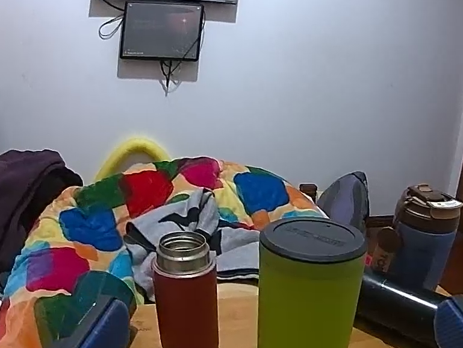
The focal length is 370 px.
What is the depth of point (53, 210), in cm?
81.3
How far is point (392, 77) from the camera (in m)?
2.23
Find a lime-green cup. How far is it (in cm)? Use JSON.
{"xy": [311, 260], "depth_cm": 19.7}
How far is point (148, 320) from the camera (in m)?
0.40
